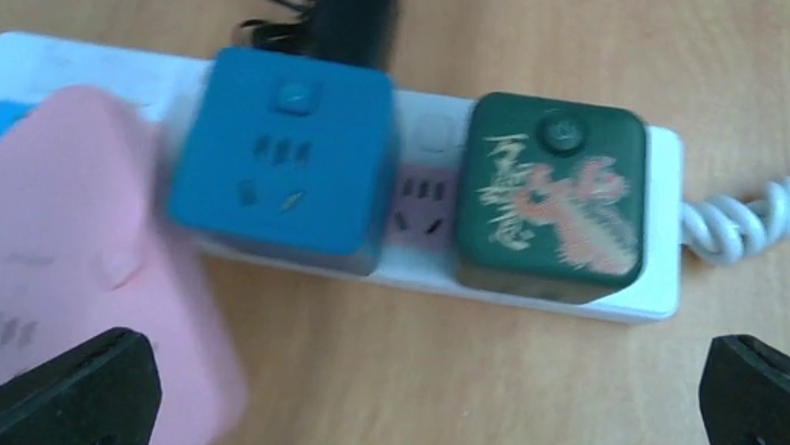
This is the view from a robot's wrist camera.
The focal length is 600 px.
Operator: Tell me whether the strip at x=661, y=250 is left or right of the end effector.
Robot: right
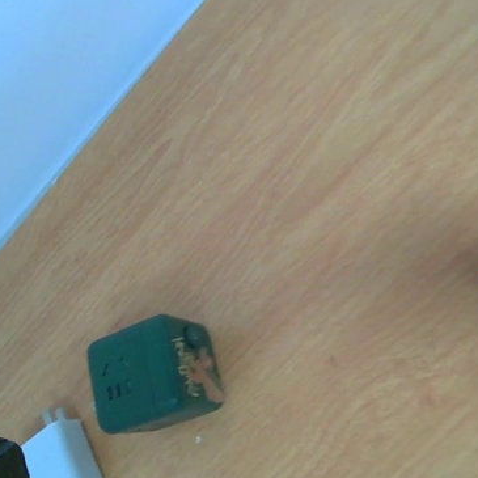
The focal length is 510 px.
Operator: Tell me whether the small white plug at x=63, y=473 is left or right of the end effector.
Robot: left
